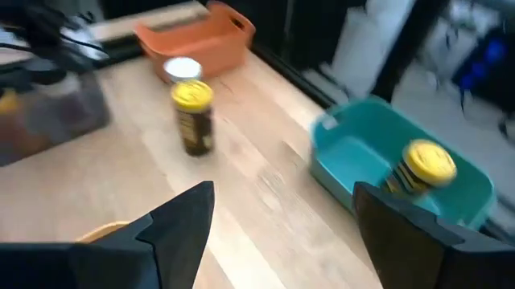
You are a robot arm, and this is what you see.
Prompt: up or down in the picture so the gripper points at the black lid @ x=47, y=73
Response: Up

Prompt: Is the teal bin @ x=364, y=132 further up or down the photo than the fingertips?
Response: Up

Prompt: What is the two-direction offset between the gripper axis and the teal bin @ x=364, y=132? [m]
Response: 0.157 m right; 0.071 m down

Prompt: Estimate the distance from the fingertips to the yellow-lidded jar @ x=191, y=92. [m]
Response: Approx. 0.254 m

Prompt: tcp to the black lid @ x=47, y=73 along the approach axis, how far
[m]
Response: Approx. 0.246 m

